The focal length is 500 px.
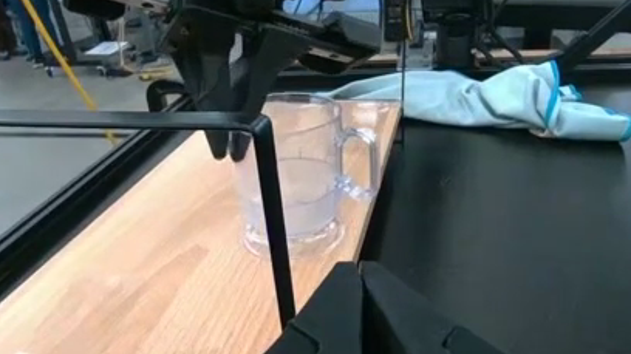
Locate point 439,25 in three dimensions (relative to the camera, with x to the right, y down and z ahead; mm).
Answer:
(173, -211, 707)

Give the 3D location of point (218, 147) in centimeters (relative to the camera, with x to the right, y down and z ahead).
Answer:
(-5.9, -1.8, 30.8)

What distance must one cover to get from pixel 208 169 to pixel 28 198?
2362 millimetres

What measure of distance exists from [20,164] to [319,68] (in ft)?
9.59

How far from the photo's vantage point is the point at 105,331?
0.873ft

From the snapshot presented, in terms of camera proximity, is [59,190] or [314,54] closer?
[314,54]

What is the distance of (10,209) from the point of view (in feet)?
7.62

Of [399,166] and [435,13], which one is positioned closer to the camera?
[399,166]

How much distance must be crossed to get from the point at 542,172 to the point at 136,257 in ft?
1.20

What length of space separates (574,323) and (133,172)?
1.489 feet

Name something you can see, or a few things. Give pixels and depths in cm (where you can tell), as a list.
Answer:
- clear glass cup [302, 172]
- light-blue cloth [494, 95]: 57.7 cm
- light-wood shelf [124, 303]: 28.5 cm

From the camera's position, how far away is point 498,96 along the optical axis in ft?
1.88

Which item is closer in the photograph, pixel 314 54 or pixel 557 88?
pixel 314 54

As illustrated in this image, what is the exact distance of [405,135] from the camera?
57.0cm

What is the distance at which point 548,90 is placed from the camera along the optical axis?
54.7 cm

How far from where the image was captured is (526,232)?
38.6 cm

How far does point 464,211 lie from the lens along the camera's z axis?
0.42 metres

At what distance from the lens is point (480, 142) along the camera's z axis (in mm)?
537
